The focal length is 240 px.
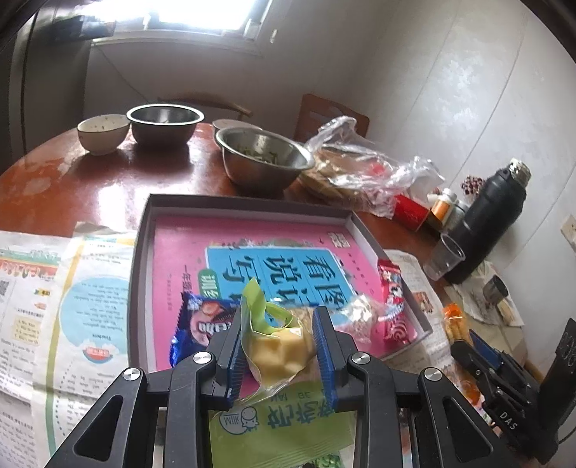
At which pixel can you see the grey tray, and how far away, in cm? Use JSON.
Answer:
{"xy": [251, 203], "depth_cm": 30.2}

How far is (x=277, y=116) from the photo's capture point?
1.255 metres

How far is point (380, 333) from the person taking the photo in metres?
0.242

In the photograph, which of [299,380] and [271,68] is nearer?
[299,380]

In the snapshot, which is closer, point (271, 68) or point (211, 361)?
point (211, 361)

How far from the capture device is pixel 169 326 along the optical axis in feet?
0.554

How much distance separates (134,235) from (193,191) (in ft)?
0.421

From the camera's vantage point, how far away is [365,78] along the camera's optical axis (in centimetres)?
117.7

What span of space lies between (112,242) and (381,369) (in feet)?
0.894

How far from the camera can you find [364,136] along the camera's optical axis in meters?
1.228

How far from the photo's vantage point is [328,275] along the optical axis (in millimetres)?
288

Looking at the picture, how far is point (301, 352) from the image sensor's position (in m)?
0.099

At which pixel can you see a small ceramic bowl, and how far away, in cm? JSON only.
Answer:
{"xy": [102, 131], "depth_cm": 28.8}

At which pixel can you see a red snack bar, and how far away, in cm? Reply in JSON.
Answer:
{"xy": [392, 295], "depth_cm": 25.5}

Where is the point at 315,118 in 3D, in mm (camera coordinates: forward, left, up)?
(1109, -139, 584)

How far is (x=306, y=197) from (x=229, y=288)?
0.873ft

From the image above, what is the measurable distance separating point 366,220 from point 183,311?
1.287 feet

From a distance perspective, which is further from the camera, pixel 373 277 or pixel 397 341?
pixel 373 277

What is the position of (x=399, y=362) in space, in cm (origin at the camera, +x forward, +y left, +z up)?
(22.9, -13.1, -14.8)

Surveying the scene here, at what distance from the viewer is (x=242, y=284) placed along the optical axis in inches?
9.10

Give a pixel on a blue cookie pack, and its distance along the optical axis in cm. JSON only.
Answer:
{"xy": [202, 324], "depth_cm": 15.9}
